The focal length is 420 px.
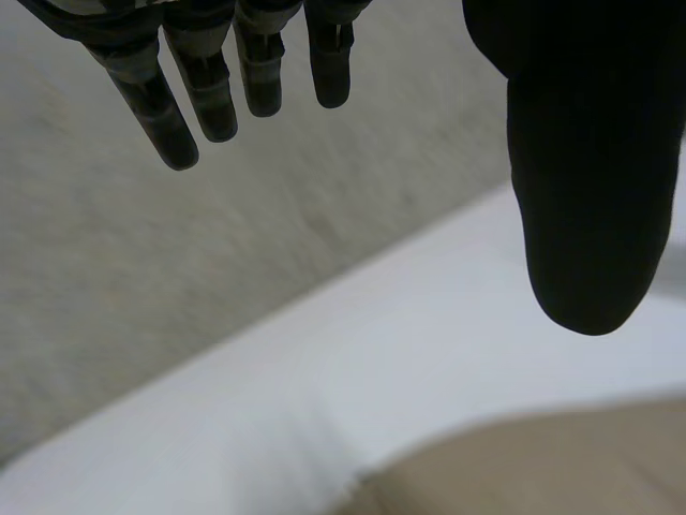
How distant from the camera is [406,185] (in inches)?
31.20

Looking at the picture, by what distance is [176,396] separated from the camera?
23.47 inches

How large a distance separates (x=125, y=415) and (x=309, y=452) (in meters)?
0.347

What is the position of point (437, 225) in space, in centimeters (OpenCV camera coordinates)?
(18.2, -6.8, 81.7)

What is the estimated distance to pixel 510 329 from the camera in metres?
0.448

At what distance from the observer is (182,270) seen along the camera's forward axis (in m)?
0.659

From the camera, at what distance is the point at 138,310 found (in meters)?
0.644

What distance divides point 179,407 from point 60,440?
0.681 ft

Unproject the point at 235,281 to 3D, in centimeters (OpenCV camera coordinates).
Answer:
(-18.0, 3.4, 69.6)

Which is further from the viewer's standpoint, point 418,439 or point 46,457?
point 46,457

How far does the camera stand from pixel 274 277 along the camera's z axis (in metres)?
0.722

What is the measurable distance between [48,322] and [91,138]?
0.881 feet

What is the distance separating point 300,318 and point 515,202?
0.446 metres

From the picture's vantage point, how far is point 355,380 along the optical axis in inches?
18.60

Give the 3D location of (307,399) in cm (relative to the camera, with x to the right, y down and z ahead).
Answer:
(-4.2, 15.6, 47.4)

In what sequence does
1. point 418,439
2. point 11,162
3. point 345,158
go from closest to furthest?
1. point 418,439
2. point 11,162
3. point 345,158

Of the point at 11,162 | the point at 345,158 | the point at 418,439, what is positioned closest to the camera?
the point at 418,439

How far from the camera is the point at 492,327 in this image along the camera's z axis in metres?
0.461

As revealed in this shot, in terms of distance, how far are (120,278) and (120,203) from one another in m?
0.112

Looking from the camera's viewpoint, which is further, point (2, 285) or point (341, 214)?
point (341, 214)

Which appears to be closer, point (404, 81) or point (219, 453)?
point (219, 453)

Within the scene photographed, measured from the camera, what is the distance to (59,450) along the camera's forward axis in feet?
1.921

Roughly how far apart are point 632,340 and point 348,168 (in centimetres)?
50.1
